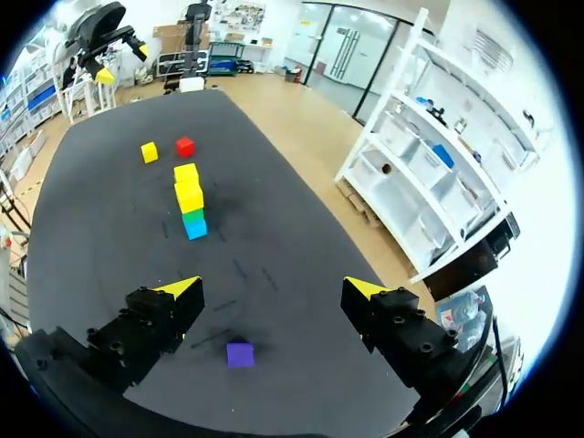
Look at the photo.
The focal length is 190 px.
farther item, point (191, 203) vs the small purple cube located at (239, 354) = point (191, 203)
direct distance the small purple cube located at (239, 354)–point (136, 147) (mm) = 485
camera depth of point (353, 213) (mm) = 1492
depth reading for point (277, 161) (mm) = 445
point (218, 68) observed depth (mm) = 2810
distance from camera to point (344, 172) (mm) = 1557
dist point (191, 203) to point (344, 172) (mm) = 1524
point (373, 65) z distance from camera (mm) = 2076
